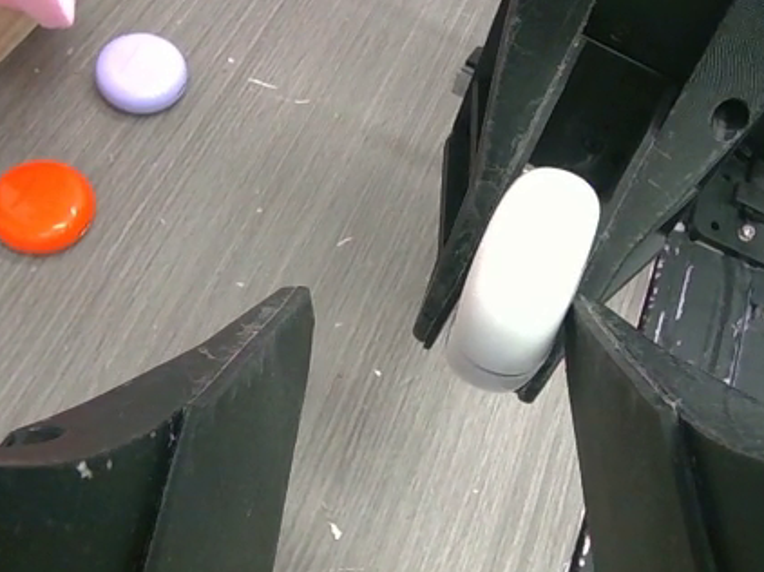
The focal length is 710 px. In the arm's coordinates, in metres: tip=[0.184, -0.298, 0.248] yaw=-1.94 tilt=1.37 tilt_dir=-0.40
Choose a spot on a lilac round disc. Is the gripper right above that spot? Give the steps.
Lilac round disc: at (140, 66)
Going straight down, the gripper lands at: (346, 471)
Gap right in the image ≈ -0.132 m
Gap up in the image ≈ 0.205 m
Image right, in the arm's axes = (cos(yaw), sin(yaw)) = (cos(-1.94), sin(-1.94)) = (-0.361, -0.933)
Image up, in the arm's axes = (-sin(yaw), cos(yaw)) = (0.933, -0.361)
Move = gap right · image right + gap up · image up = -0.132 · (-0.361, -0.933) + 0.205 · (0.933, -0.361) = (0.239, 0.049) m
Target = tip + move = (0.184, -0.298) + (0.239, 0.049) = (0.423, -0.249) m
Length of the move = √(0.239² + 0.049²) = 0.244 m
Lined up (within 0.02 m)? 0.244 ≥ 0.02, so no
